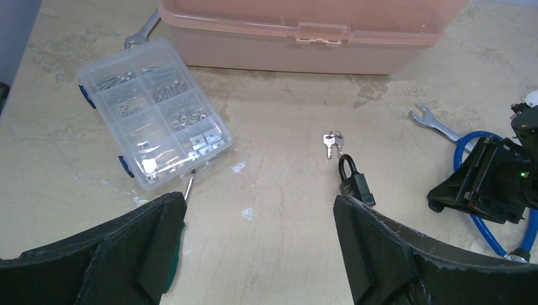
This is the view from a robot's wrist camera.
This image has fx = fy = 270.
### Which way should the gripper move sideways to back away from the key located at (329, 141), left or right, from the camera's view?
Left.

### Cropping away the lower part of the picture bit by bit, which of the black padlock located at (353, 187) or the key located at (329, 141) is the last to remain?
The key.

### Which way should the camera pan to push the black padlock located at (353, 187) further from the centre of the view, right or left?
Left.

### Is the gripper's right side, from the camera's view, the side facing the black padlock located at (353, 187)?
Yes.

